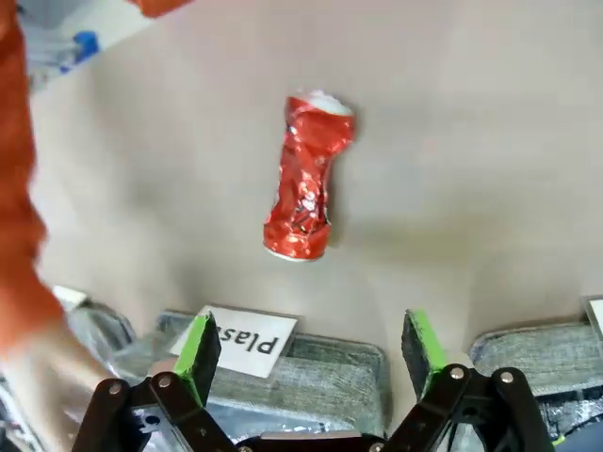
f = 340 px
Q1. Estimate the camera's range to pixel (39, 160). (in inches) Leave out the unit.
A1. 18.4

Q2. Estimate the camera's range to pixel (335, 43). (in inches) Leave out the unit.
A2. 10.2

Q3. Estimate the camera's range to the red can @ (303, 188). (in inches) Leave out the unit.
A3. 10.0

